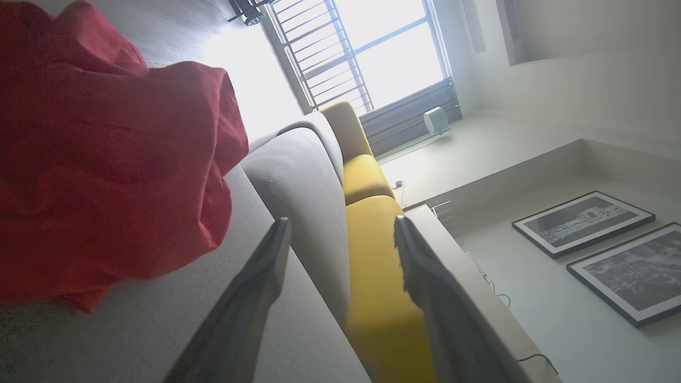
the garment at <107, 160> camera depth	0.5 ft
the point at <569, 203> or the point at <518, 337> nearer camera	The point at <518, 337>
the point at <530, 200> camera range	6.6 ft
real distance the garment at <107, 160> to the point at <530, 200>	8.1 ft
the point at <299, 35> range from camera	11.5 ft
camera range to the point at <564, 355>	3.3 ft
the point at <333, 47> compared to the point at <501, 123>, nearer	The point at <501, 123>
